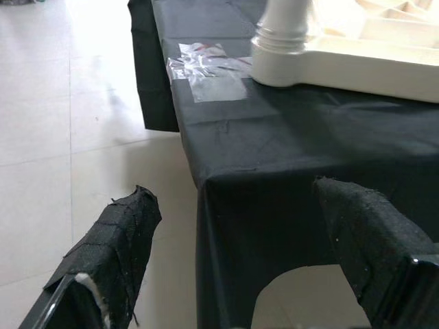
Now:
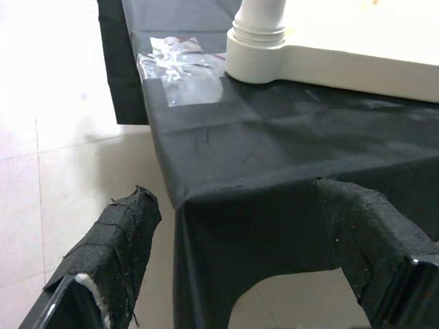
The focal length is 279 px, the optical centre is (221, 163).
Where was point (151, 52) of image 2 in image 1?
[179, 56]
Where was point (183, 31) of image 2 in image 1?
[209, 38]
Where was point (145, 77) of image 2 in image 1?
[174, 78]
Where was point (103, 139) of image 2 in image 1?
[131, 142]
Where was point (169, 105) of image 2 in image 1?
[195, 101]
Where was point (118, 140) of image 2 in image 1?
[144, 144]
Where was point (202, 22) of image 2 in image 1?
[226, 30]
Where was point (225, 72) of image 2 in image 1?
[246, 73]
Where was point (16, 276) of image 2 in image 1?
[48, 267]
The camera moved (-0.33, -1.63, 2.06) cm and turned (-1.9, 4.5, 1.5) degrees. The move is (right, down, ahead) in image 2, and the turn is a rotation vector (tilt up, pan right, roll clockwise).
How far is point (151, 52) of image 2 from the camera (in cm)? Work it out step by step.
Match in image 1: (179, 56)
Lens distortion: small
With the camera's turn undone = (179, 56) rotated by (1.9, -4.5, -1.5) degrees = (153, 45)
Shift in y = 45 - 52 = -7 px, too small to triangulate
Estimated depth ≈ 31.0 cm
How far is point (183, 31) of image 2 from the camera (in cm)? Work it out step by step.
Match in image 1: (209, 38)
Lens distortion: small
With the camera's turn undone = (209, 38) rotated by (1.9, -4.5, -1.5) degrees = (183, 26)
Shift in y = 26 - 31 = -5 px, too small to triangulate
Estimated depth ≈ 35.5 cm
